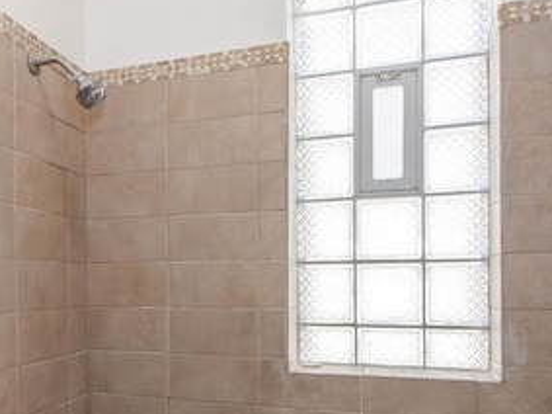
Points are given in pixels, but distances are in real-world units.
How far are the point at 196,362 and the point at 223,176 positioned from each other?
0.63 meters

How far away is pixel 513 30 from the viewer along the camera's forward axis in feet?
5.69

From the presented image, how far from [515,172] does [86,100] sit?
4.08ft

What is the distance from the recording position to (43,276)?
1.59 meters

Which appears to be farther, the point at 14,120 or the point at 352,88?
the point at 352,88

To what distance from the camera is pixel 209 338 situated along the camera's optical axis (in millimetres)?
1763

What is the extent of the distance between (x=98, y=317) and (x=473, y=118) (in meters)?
1.39

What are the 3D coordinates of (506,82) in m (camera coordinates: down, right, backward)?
(-0.33, 0.62, -1.71)

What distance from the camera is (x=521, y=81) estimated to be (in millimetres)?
1708

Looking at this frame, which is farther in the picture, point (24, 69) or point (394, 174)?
point (394, 174)

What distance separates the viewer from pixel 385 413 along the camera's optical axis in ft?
5.42

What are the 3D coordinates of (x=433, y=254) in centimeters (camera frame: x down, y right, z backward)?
(17, 50, -187)

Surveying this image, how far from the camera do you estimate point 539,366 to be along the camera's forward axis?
1609mm

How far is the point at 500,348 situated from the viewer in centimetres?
164

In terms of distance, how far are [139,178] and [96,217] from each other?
0.21 m

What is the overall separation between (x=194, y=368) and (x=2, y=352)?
0.63 m

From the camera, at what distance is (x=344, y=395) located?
1677mm

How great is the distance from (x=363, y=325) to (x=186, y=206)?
2.37ft

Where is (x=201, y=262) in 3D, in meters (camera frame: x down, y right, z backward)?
(0.19, -0.25, -1.80)

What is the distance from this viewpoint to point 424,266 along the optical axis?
1.87 m

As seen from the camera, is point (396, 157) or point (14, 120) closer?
point (14, 120)
